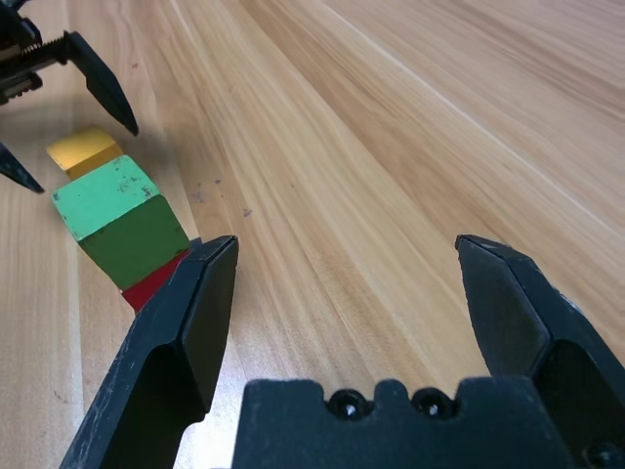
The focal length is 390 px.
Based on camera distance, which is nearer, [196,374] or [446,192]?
[196,374]

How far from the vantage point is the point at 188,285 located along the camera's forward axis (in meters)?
0.093

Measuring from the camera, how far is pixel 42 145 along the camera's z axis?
0.344m

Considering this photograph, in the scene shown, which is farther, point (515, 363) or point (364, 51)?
point (364, 51)

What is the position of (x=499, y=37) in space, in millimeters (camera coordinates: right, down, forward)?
(203, -208, 399)

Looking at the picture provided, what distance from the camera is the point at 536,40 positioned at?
39.0cm

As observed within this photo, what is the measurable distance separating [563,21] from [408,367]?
1.439ft

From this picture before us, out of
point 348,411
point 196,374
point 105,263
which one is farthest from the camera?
point 105,263

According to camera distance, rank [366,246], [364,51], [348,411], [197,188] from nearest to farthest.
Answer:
[348,411] < [366,246] < [197,188] < [364,51]

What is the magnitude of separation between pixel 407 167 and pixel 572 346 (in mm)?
217

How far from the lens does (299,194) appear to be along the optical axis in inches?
10.69

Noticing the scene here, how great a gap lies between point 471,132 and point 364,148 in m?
0.086

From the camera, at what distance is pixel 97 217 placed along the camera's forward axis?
163 millimetres

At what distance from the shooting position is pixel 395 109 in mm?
328

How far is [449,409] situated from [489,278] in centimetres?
5.4

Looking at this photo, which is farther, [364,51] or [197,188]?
[364,51]

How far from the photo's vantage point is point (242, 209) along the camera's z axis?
0.880ft

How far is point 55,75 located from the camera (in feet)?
1.411

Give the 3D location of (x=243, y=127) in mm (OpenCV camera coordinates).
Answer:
(-54, -92, 330)

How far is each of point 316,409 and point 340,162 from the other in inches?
9.64

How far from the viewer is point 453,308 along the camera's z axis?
0.206m

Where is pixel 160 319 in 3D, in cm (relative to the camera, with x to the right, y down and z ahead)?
(-3.2, 1.8, 8.4)

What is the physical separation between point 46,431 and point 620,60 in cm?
51.9
